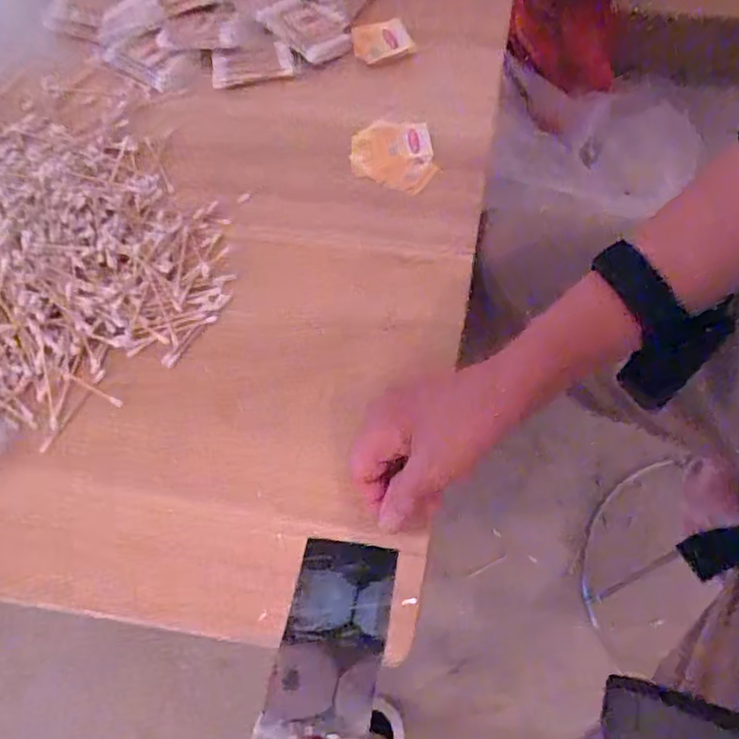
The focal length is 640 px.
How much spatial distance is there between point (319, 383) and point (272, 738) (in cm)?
22.3

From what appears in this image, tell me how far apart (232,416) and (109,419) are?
8.9 centimetres

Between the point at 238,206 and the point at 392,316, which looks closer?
the point at 392,316

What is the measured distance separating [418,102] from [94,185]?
0.283m

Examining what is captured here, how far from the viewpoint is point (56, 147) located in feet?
1.920

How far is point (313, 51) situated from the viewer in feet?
1.968

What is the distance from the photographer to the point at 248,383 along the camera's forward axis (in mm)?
475

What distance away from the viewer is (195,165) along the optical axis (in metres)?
0.574

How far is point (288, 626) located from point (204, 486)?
0.113 meters

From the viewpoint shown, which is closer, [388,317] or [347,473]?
[347,473]

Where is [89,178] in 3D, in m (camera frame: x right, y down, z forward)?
(-0.226, -0.155, 0.548)

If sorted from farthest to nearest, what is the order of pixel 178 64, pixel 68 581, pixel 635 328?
pixel 178 64, pixel 68 581, pixel 635 328

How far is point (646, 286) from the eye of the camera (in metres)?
0.363

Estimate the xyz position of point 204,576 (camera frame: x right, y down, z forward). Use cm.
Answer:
(-10.5, 13.3, 42.2)

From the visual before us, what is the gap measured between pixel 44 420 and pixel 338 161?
12.14 inches

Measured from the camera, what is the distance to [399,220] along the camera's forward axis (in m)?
0.533

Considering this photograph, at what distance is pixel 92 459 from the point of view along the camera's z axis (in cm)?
46.8

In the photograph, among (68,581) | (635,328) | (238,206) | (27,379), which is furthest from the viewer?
(238,206)

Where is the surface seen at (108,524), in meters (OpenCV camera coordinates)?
(-0.173, 0.104, 0.446)

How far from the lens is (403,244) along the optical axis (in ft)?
1.713

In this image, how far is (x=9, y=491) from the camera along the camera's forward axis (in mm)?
466

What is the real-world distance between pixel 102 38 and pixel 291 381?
0.413 m

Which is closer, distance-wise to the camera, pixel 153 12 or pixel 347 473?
pixel 347 473
